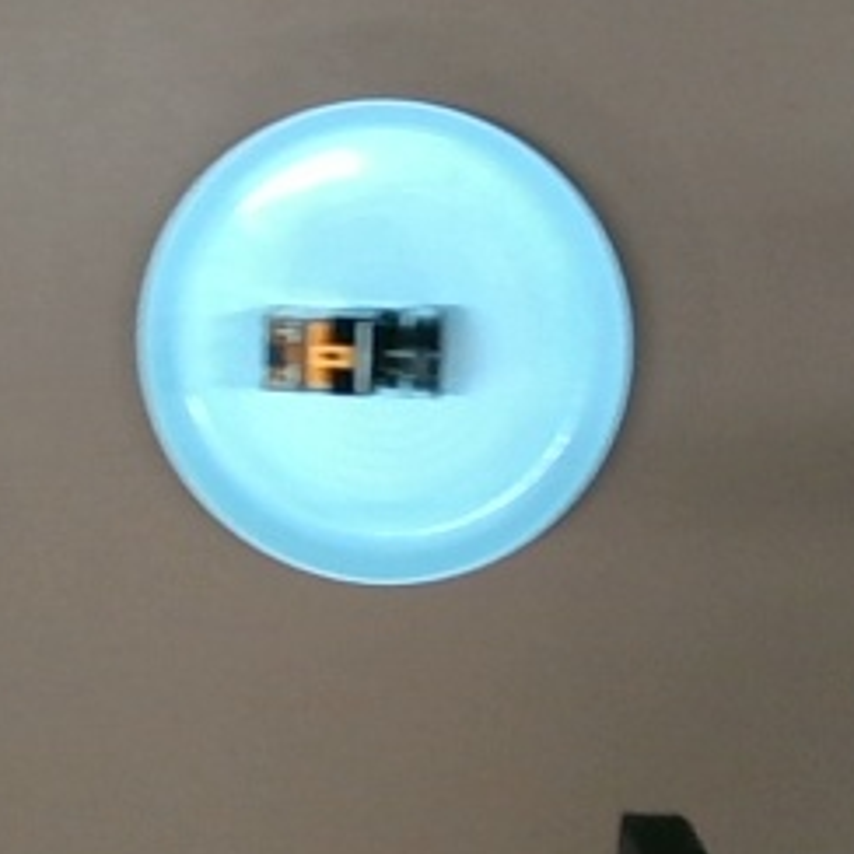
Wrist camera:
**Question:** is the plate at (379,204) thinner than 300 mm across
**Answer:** yes

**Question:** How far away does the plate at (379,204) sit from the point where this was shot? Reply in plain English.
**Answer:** 519 mm.

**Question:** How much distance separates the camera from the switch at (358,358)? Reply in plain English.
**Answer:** Maybe 498 mm.

